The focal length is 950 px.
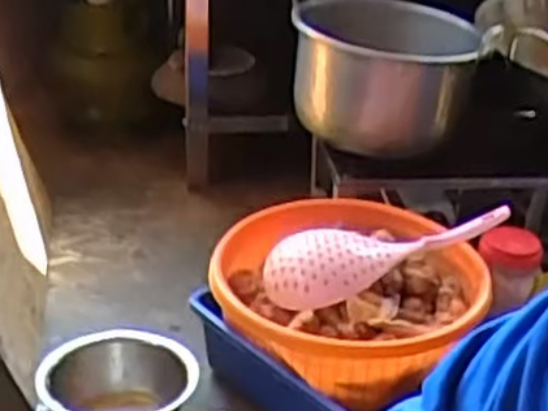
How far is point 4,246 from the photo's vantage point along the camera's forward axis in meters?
1.364

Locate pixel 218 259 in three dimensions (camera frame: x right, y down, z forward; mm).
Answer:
(-74, 73, 1286)

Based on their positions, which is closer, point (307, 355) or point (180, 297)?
point (307, 355)

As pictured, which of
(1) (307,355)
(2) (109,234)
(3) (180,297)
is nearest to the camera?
(1) (307,355)

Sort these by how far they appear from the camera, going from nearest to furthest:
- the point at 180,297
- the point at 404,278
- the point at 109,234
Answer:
the point at 404,278 < the point at 180,297 < the point at 109,234

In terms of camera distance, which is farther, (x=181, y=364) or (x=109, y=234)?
(x=109, y=234)

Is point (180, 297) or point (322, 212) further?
point (180, 297)

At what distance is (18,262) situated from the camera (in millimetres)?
1408

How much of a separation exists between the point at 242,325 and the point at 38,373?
263 millimetres

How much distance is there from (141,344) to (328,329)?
0.263 m

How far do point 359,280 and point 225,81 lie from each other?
758 mm

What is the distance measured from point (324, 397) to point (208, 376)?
251 mm

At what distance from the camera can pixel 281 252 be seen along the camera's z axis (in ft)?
3.984

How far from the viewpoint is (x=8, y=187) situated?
62.14 inches

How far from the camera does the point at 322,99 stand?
149.4 cm

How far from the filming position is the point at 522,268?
1.286 meters

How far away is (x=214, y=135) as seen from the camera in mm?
1763

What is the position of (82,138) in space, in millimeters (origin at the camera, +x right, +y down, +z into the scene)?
(-344, -120, 1786)

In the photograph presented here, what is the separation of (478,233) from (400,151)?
28.5 centimetres

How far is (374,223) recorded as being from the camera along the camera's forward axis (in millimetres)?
1382

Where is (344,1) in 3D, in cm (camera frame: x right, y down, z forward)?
(13.0, -37.2, 175.4)

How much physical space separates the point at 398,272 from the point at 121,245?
1.869 ft

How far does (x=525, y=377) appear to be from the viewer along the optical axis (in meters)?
0.324
